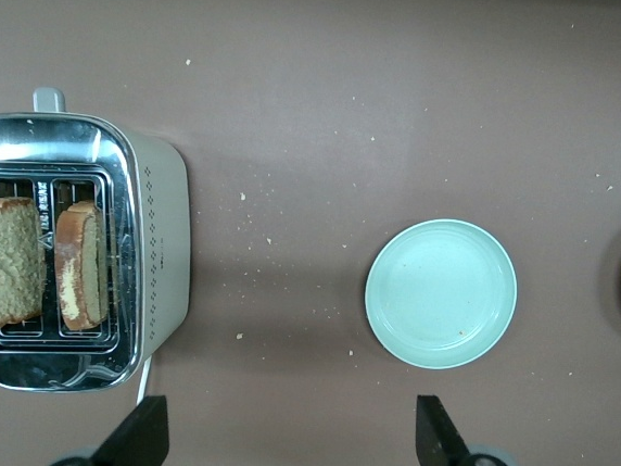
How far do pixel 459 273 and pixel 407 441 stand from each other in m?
0.250

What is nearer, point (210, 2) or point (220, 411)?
point (210, 2)

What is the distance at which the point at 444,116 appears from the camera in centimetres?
53.3

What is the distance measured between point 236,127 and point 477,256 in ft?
1.155

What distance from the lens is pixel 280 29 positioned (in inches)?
20.51

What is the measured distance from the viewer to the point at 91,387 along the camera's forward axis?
0.377 meters

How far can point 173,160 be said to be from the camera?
476mm

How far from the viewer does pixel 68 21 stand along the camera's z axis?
0.518 meters

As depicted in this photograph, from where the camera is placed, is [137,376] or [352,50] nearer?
[352,50]

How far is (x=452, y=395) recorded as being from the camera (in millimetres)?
571

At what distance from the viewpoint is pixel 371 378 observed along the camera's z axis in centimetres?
56.8

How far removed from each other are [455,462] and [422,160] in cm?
46.8

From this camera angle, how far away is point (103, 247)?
362mm

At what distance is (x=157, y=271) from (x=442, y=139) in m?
0.375

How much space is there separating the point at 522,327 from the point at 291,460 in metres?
0.369

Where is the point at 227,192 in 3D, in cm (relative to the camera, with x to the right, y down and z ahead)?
(-10.6, -5.1, 54.1)

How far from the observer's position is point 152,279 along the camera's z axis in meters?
0.400

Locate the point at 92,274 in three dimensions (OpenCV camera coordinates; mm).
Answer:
(-178, 34, 346)

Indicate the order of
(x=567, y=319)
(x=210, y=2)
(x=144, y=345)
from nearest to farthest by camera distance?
1. (x=144, y=345)
2. (x=210, y=2)
3. (x=567, y=319)

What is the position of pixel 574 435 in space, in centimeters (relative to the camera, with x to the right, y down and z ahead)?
(37.7, 28.8, 57.9)

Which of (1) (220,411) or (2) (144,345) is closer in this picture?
(2) (144,345)

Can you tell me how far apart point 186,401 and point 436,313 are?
36.0cm

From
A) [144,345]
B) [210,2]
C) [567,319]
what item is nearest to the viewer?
[144,345]
